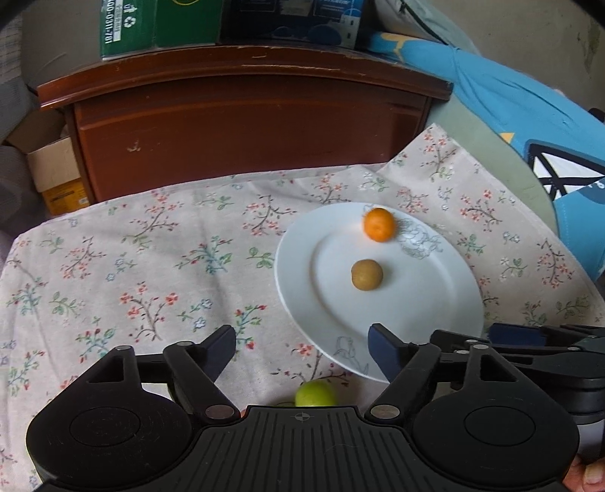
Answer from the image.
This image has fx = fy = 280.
Input: Depth of the point at <218, 160> from the viewer? I need it in inches. Round it. Answer in a sentence.
Output: From where the picture was taken, the point at <218, 160> is about 12 in away.
Input: How far does the point at <183, 290> lie from the point of view of this shot? I need it in inches. Round it. Answer in a sentence.
Output: Along the camera's viewing axis, the point at <183, 290> is 9 in out.
Input: Which of the point at <112, 133> and the point at <123, 359> is at the front, depth-wise? Answer in a sentence.
Output: In this photo, of the point at <112, 133> and the point at <123, 359>, the one closer to the camera is the point at <123, 359>.
